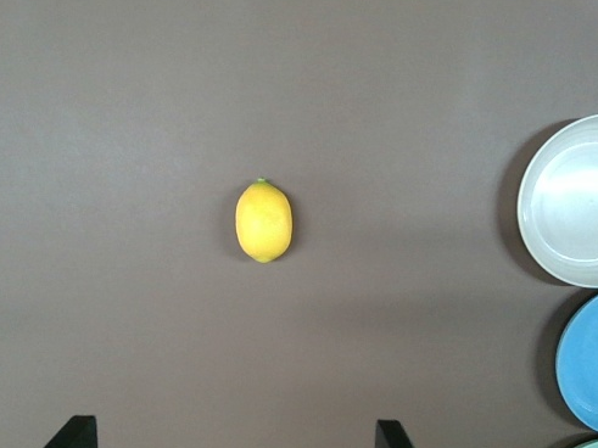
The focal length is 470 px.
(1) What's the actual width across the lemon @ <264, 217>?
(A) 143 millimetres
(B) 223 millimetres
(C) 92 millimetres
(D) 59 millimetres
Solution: (D)
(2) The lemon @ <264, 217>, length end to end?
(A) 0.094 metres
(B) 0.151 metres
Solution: (A)
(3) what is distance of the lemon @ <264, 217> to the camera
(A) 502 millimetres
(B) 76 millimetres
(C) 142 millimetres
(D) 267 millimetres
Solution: (A)
